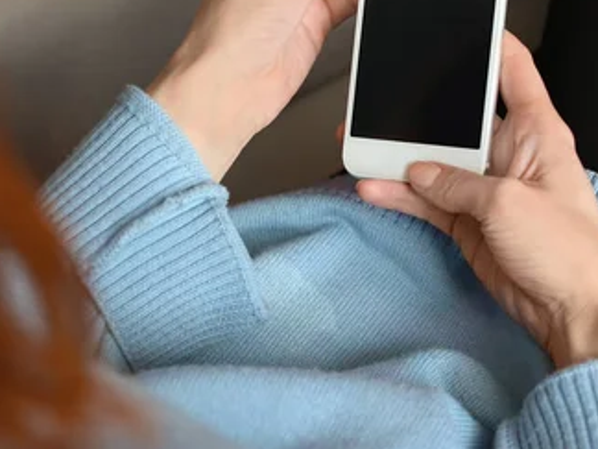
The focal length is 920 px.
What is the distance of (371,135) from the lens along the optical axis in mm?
574

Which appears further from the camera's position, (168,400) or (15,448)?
(168,400)

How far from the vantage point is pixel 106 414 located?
265 mm

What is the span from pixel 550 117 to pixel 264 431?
0.82ft

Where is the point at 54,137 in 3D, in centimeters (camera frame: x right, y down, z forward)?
(-18, -7, 72)

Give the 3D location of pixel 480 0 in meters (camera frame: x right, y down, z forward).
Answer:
(0.11, -0.13, 0.54)

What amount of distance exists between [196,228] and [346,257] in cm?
10

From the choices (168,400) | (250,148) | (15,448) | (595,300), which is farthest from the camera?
(250,148)

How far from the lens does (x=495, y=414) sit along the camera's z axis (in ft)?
1.58

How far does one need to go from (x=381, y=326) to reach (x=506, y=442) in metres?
0.11

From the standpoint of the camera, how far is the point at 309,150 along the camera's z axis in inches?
31.1

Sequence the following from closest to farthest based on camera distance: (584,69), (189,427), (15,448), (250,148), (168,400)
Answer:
1. (15,448)
2. (189,427)
3. (168,400)
4. (584,69)
5. (250,148)

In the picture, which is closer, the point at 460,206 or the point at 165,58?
the point at 460,206

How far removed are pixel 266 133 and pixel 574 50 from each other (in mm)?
268

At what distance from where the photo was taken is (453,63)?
0.55 meters

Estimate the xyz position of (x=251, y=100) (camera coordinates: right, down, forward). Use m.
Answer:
(-0.03, -0.08, 0.57)

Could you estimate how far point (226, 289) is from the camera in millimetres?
493

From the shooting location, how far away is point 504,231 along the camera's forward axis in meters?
0.48

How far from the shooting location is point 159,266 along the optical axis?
49 centimetres

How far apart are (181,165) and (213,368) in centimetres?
12

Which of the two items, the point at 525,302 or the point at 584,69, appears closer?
the point at 525,302

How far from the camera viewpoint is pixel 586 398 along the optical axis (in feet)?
1.40

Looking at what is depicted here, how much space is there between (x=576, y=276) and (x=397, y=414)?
0.13 meters
